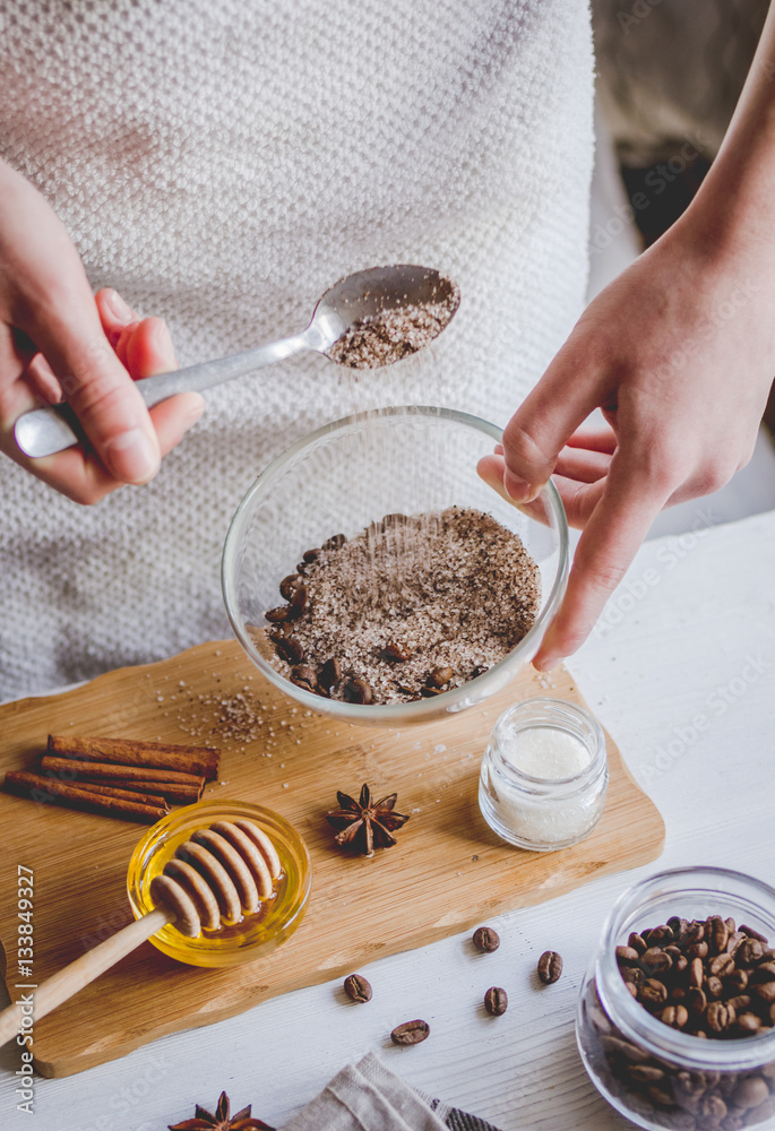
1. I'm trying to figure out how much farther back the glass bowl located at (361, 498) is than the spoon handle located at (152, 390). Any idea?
4.1 inches
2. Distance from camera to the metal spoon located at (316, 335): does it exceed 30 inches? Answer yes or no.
no
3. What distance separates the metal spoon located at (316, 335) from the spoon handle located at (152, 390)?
3.6 inches
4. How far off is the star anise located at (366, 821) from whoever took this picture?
22.7 inches
